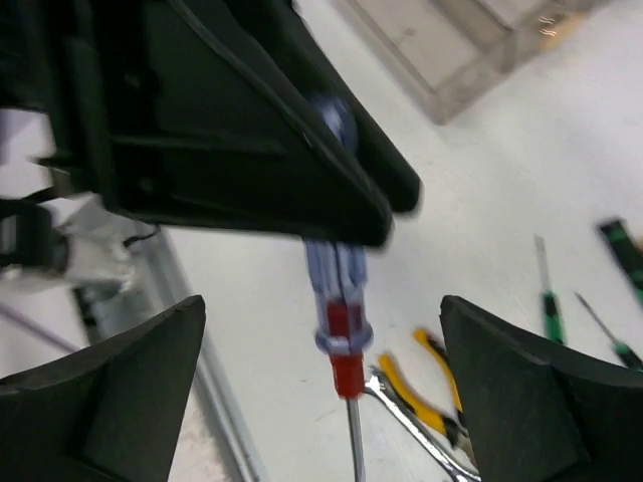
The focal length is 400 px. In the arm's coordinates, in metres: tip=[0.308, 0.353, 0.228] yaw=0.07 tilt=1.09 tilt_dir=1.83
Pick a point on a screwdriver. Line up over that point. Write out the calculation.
Screwdriver: at (621, 348)
Going straight down, the gripper lands at: (410, 319)
Error right in the image ~ 0.162 m
Error up in the image ~ -0.025 m
Image right, in the arm's axes = (cos(yaw), sin(yaw)) = (cos(0.07), sin(0.07)) = (0.998, 0.070)
Image up, in the arm's axes = (-sin(yaw), cos(yaw)) = (-0.070, 0.998)
Move = error right * image right + error up * image up = 0.162 * (0.998, 0.070) + (-0.025) * (-0.070, 0.998) = (0.163, -0.014) m
Goal = tip + move = (0.308, 0.353) + (0.163, -0.014) = (0.471, 0.339) m
Length of the move = sqrt(0.163**2 + (-0.014)**2) = 0.164 m
Lined up before moving (within 0.02 m)? 0.164 >= 0.02, so no
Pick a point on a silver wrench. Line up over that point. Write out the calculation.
Silver wrench: at (378, 387)
Going straight down, the gripper lands at: (410, 319)
Error right in the image ~ -0.033 m
Error up in the image ~ -0.061 m
Image right, in the arm's axes = (cos(yaw), sin(yaw)) = (cos(0.07), sin(0.07)) = (0.998, 0.070)
Image up, in the arm's axes = (-sin(yaw), cos(yaw)) = (-0.070, 0.998)
Move = error right * image right + error up * image up = -0.033 * (0.998, 0.070) + (-0.061) * (-0.070, 0.998) = (-0.029, -0.063) m
Goal = tip + move = (0.308, 0.353) + (-0.029, -0.063) = (0.279, 0.290) m
Length of the move = sqrt((-0.029)**2 + (-0.063)**2) = 0.069 m
Lined up before moving (within 0.02 m)? 0.069 >= 0.02, so no
